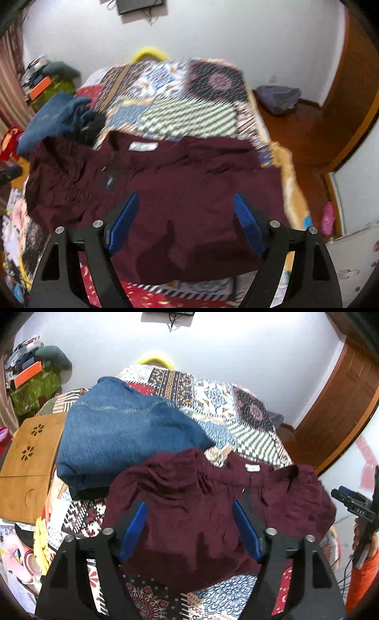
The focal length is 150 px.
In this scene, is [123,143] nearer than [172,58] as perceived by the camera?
Yes

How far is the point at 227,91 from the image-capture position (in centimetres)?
51.2

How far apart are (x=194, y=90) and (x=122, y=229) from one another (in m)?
0.523

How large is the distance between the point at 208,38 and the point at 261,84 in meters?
0.751

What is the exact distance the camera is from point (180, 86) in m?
0.510

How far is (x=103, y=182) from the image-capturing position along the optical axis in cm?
26.3

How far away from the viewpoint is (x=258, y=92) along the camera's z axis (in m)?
1.176

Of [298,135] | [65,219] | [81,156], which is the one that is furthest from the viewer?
[298,135]

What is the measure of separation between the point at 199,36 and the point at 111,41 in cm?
82.8

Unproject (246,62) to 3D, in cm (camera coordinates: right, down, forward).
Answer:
(59.6, -91.6, 110.9)

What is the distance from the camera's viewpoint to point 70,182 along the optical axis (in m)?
0.268

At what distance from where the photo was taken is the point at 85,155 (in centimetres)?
27.4

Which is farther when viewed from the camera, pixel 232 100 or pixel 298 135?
pixel 298 135

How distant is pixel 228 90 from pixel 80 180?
57.6cm

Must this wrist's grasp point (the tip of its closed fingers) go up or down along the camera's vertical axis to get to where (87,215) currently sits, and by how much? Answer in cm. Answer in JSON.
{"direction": "down", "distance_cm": 8.1}

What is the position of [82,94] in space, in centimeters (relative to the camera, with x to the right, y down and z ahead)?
(-45.6, -27.8, 49.0)

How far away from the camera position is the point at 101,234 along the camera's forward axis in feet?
0.206

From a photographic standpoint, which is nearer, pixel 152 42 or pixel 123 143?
pixel 123 143

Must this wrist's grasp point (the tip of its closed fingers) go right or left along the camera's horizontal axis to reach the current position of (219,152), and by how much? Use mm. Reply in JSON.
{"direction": "right", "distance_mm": 54}

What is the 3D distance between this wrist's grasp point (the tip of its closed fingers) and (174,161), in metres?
0.159

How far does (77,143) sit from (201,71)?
1.739ft

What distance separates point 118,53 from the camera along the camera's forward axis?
1.061 meters

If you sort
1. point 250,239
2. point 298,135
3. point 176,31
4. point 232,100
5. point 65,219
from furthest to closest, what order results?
1. point 298,135
2. point 176,31
3. point 232,100
4. point 65,219
5. point 250,239

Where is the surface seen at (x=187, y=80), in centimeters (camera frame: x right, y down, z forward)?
(1.2, -30.1, 51.8)

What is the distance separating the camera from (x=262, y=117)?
116.8 centimetres

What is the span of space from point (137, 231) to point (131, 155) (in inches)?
6.19

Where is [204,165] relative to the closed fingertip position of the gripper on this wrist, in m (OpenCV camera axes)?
(0.031, -0.024, 0.103)
